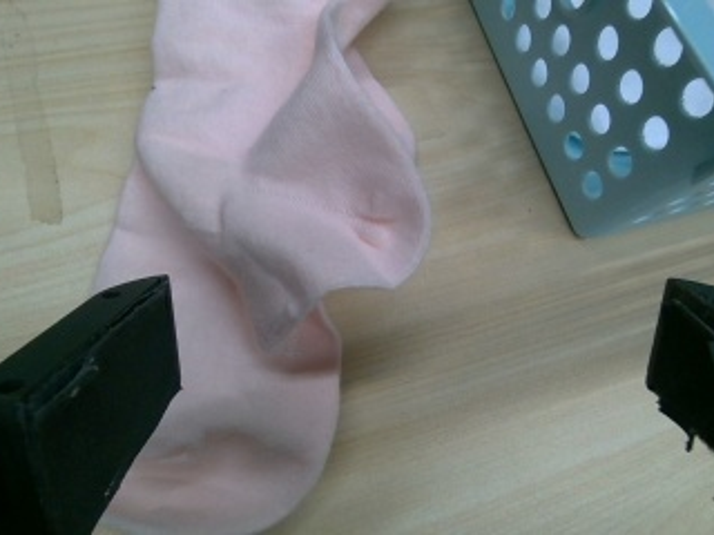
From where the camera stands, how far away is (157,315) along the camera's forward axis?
85 millimetres

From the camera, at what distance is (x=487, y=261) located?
171 millimetres

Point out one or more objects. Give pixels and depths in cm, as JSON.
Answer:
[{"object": "pink sock", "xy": [264, 235], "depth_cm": 12.9}, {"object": "blue perforated basket", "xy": [612, 123], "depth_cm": 14.2}]

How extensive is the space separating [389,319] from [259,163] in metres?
0.065

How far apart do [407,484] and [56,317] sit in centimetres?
11.8

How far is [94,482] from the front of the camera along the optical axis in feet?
0.222

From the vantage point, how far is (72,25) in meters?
0.179

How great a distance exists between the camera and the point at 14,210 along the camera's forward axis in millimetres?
157

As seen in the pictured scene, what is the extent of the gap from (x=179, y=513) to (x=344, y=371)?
6.1cm

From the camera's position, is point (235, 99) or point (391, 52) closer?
point (235, 99)

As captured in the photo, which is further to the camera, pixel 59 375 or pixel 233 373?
pixel 233 373

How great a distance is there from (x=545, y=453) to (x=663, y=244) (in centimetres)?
9.4

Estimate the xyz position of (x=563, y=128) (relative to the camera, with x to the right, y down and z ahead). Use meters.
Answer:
(0.071, -0.048, 0.164)

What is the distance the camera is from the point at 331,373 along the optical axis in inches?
6.01

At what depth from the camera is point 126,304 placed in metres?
0.079

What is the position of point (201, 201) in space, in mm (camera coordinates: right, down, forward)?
(-46, -19, 144)

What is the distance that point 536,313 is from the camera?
0.168 metres

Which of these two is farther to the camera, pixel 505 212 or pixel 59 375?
pixel 505 212
